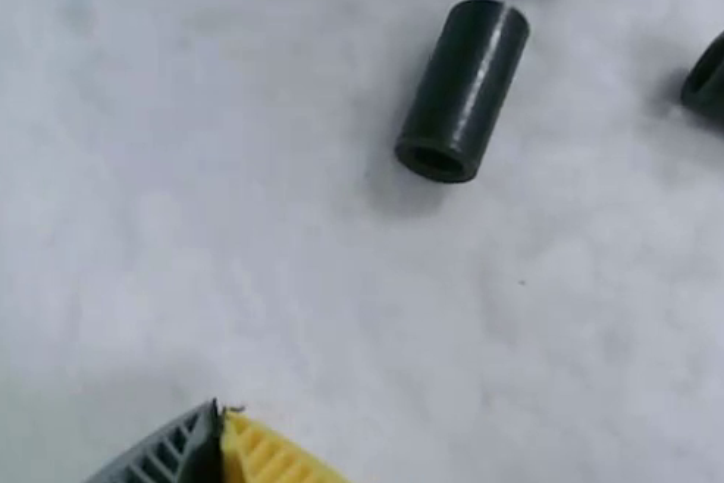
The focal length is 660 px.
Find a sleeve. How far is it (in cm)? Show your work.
Location: (463, 91)
Opposite edges: (423, 74), (503, 105)
Span in pixels = √((503 - 423)² + (105 - 74)²) = 86 px
Actual span ≈ 1.7 cm
Depth = focal length × actual span / span in pixels = 660 × 1.7 / 86 = 13.0 cm
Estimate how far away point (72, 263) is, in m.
0.146
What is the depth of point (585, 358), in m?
0.140
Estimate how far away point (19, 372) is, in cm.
14.4
